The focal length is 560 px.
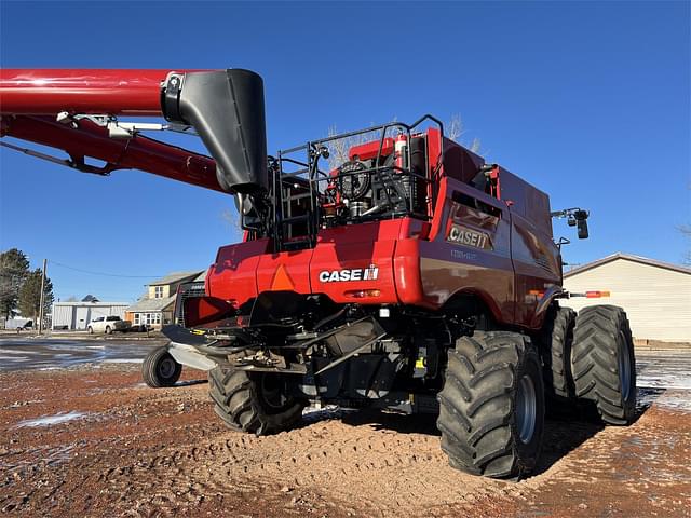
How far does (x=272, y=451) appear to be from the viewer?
570cm

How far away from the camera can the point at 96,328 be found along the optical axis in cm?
5200

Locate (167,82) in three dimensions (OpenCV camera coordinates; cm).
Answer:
(-139, -138, 438)

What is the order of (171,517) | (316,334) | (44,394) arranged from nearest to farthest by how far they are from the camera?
(171,517) → (316,334) → (44,394)

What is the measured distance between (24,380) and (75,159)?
8746 mm

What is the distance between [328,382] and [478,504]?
204 centimetres

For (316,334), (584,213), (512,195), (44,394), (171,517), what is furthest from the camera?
(44,394)

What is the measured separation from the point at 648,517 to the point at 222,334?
3.75 m

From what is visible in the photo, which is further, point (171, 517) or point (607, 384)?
point (607, 384)

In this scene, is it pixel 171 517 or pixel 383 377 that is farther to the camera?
pixel 383 377

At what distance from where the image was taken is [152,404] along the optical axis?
883cm

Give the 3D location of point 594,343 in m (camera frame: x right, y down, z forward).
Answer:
(3.11, 1.06, 7.02)

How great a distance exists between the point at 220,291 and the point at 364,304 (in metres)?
1.89

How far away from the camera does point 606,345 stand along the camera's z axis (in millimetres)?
6945

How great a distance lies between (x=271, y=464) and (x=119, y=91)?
3.52 meters

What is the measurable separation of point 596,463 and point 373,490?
2342mm

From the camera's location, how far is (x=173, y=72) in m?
4.44

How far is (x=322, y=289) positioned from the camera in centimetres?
516

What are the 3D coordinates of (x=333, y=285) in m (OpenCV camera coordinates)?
(-0.11, 0.24, 5.07)

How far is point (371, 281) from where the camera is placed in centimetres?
471

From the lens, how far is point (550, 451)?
5828 mm

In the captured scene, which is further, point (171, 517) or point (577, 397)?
point (577, 397)

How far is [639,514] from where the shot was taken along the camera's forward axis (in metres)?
3.95
